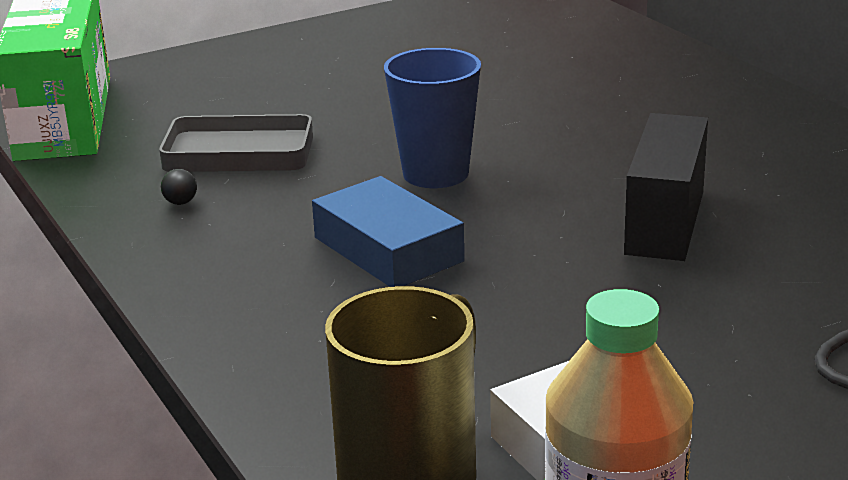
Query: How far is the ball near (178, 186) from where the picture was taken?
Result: 1017 mm
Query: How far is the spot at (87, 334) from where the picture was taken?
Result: 1622 mm
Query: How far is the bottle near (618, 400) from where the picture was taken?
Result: 589 mm
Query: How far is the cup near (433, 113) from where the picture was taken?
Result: 1006 mm
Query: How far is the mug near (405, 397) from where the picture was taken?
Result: 675 mm
